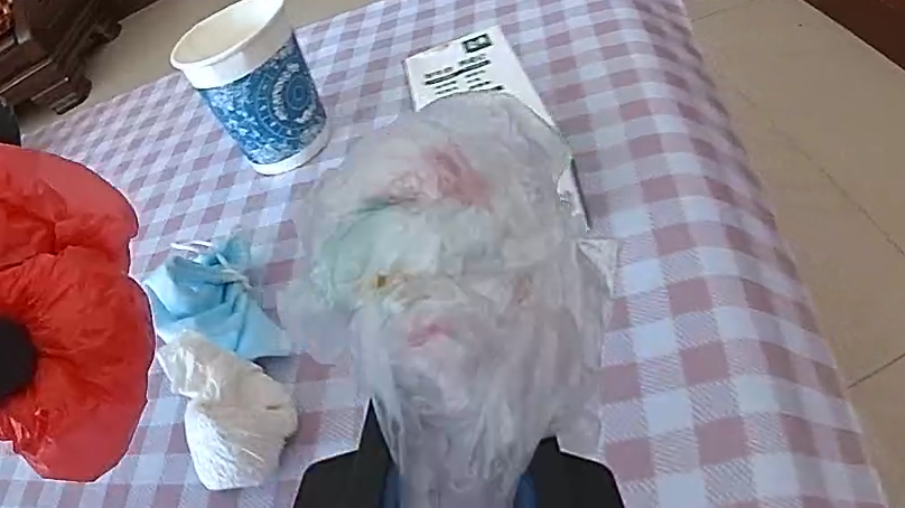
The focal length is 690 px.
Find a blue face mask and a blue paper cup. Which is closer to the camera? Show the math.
Blue face mask: at (221, 294), depth ≈ 27.9 cm
Blue paper cup: at (254, 93), depth ≈ 33.4 cm
Compare the depths: 27.9 < 33.4
Closer to the camera: blue face mask
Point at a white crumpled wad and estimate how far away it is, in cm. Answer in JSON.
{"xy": [238, 417], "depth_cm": 22.4}
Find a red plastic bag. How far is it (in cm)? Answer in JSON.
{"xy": [19, 283], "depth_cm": 14.4}
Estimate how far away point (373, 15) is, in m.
0.496
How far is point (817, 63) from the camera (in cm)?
100.3
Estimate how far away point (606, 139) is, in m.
0.305
